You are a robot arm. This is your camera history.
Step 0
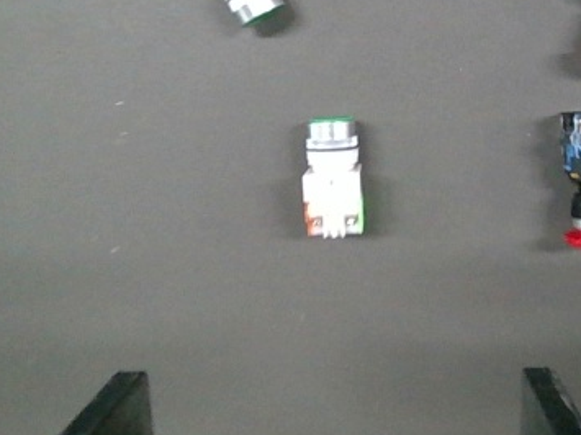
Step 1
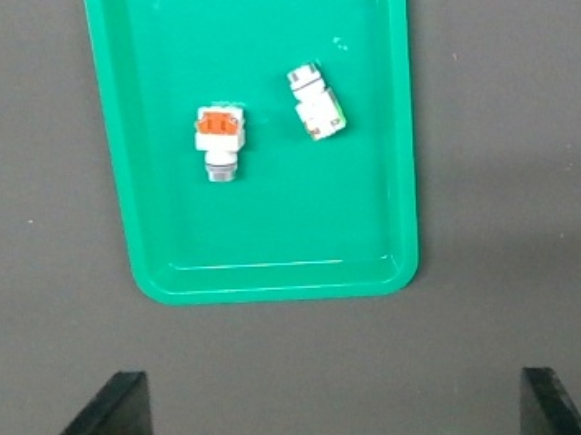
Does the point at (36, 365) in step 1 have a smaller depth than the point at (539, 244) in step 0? nope
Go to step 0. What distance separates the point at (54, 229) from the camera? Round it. 40 cm
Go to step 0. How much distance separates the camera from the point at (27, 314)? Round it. 41 cm
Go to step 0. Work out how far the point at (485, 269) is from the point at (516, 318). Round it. 4 cm
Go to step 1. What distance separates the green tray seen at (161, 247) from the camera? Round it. 62 cm
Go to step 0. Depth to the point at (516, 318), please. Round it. 37 cm
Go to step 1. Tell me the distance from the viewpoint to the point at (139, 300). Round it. 66 cm
